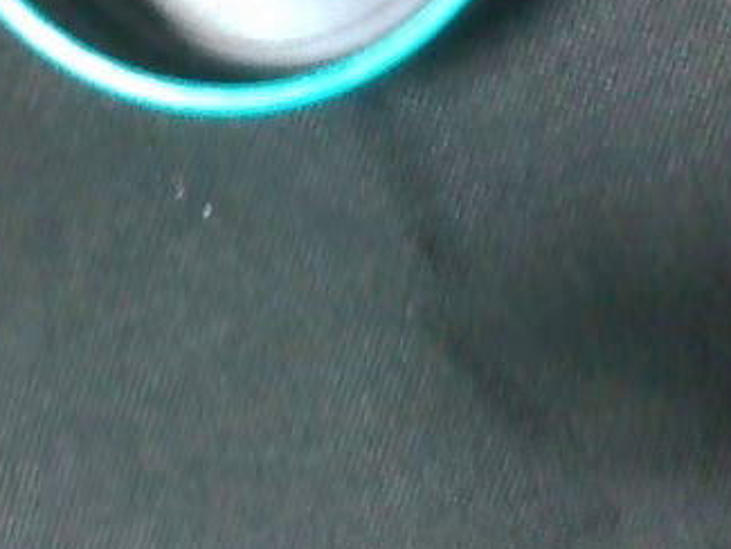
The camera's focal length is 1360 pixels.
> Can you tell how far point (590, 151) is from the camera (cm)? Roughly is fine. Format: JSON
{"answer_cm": 31}
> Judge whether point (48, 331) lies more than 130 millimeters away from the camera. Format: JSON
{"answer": true}
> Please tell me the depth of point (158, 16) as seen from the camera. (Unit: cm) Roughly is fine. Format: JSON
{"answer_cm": 31}
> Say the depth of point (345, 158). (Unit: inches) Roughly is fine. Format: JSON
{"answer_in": 12}
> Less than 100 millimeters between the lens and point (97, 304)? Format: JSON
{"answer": false}
